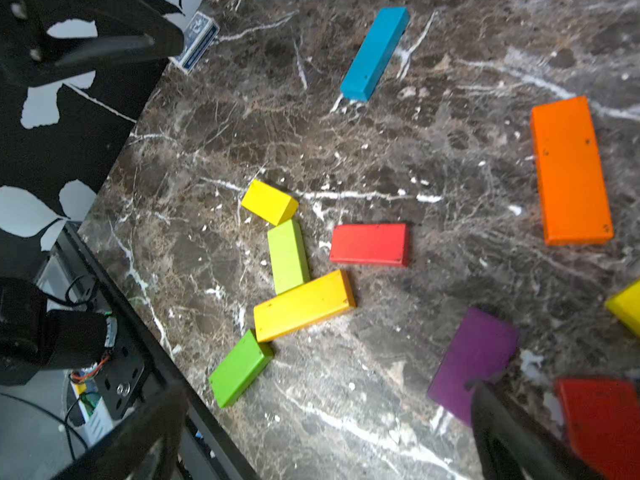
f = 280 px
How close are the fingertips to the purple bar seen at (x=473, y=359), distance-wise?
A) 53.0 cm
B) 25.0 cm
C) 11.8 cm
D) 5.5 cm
C
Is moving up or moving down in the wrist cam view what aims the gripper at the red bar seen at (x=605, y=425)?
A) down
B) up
A
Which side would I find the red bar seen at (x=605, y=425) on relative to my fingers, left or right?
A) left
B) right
B
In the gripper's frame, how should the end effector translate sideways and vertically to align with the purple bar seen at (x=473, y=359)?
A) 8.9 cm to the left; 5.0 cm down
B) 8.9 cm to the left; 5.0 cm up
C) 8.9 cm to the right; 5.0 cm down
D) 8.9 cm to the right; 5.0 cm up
C
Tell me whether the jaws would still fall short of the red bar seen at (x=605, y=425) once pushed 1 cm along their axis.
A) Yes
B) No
A
